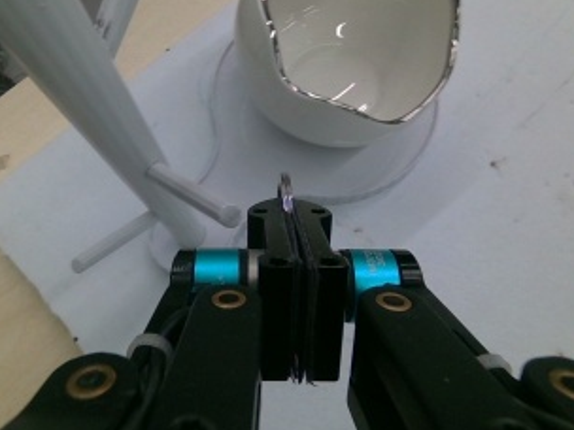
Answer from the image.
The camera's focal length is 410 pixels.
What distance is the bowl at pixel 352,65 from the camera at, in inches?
12.1 in.
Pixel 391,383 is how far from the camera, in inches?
2.4 in.
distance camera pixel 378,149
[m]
0.296 m.
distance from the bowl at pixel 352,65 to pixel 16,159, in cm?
27.2 cm.
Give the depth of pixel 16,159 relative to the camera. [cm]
30.7 cm.
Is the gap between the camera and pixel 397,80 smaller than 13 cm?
No.
